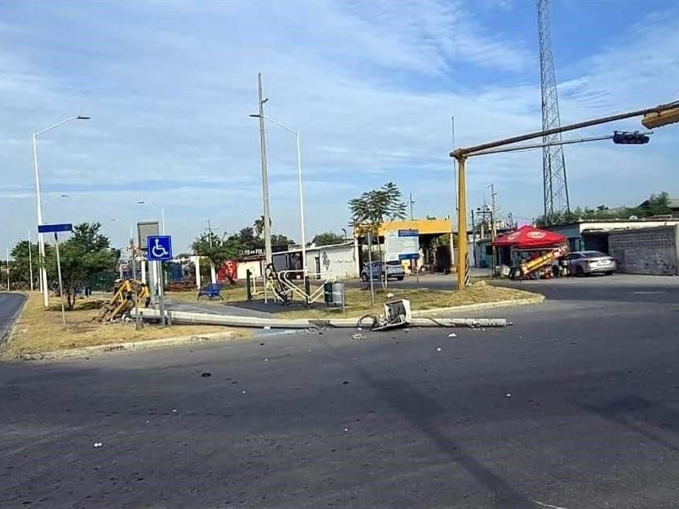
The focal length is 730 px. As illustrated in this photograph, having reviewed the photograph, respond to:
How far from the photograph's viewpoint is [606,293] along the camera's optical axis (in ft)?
84.8

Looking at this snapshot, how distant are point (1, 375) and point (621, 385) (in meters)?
10.7

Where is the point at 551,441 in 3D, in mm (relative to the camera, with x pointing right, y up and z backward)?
(1961, -1737, -6710)

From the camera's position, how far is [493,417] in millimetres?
7772

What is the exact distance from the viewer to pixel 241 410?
8.81 meters

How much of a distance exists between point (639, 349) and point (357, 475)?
25.5 feet

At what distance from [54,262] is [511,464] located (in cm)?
2781

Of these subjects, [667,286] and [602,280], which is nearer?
[667,286]

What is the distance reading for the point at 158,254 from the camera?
65.9 feet

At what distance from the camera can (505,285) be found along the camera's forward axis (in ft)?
116

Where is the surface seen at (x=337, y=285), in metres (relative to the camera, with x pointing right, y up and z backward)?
(-0.08, -1.06, -24.58)

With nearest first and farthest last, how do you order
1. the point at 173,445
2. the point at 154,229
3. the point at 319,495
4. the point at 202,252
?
the point at 319,495
the point at 173,445
the point at 154,229
the point at 202,252

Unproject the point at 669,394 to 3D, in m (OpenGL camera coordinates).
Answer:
(3.88, -1.64, -8.51)

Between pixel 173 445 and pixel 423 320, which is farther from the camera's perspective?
pixel 423 320

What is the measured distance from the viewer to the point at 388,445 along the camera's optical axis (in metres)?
6.82

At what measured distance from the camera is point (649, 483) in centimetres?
543

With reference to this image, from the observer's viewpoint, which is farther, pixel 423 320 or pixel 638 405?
pixel 423 320

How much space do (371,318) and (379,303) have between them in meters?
6.99

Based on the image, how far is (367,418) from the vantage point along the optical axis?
802cm

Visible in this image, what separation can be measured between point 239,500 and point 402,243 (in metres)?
54.8

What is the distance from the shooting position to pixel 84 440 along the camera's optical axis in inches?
304

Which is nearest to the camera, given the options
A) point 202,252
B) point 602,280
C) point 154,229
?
point 154,229

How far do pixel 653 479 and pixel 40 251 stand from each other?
3809cm
